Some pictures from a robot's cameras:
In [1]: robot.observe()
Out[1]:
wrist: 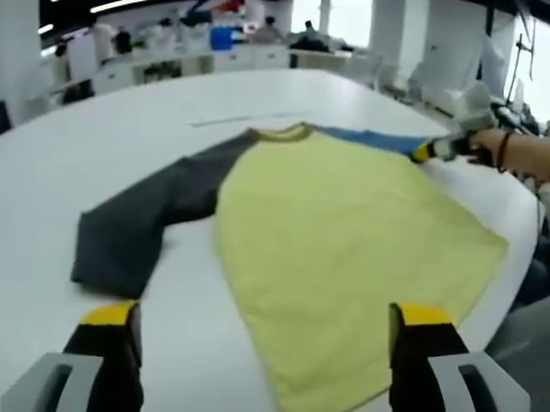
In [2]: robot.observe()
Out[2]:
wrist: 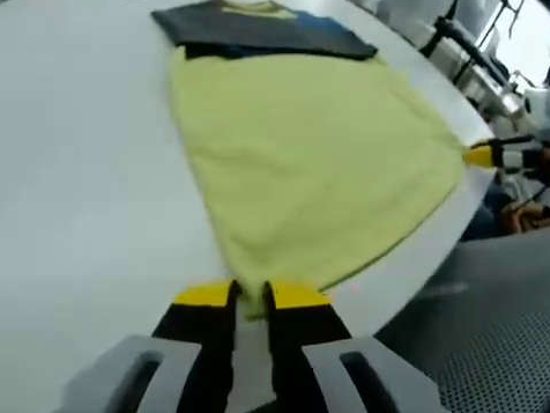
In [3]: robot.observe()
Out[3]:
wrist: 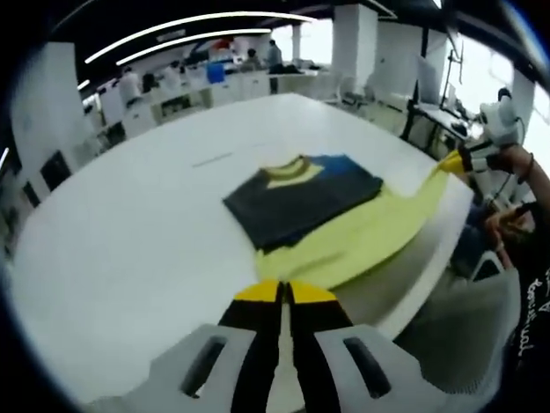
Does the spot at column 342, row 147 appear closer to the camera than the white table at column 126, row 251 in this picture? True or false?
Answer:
False.
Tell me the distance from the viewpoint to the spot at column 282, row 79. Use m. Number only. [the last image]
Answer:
2.280
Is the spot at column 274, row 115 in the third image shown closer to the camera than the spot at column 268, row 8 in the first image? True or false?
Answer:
True.
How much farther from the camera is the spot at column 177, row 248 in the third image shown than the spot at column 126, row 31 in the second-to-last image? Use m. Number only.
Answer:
0.097
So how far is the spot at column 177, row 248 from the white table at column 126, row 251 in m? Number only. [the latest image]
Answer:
0.146
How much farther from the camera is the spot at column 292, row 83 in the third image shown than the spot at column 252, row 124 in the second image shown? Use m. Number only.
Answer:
2.159
